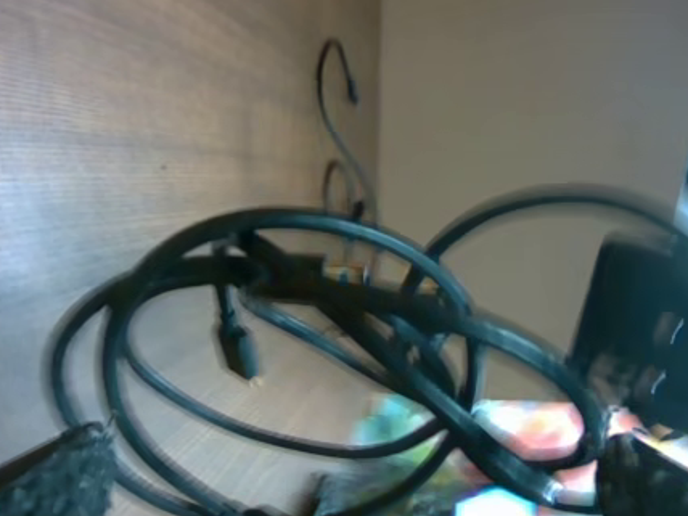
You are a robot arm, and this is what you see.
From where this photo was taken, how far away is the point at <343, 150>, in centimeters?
The distance from the camera to the point at <343, 150> is 71 cm.
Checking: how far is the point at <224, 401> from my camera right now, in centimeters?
Relative to the camera, the point at <224, 401> sits at a depth of 40 cm.
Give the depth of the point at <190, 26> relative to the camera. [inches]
Seen from the camera, the point at <190, 26> lies at a depth of 13 in.
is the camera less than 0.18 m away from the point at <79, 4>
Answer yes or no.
No
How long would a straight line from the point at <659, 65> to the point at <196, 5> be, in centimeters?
The real-world distance between the point at <659, 65> and the point at <196, 5> is approximately 79 cm.
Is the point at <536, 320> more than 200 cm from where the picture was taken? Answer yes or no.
No
